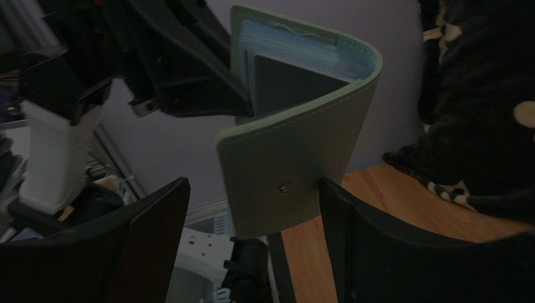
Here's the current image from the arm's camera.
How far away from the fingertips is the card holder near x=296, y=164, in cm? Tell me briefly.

I'd put it at 3.9 centimetres.

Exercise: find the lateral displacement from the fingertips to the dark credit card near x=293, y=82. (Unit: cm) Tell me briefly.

Roughly 2.0 centimetres right for the dark credit card near x=293, y=82.

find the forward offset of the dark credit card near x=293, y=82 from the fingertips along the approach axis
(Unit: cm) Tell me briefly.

Looks like 3.1 centimetres.

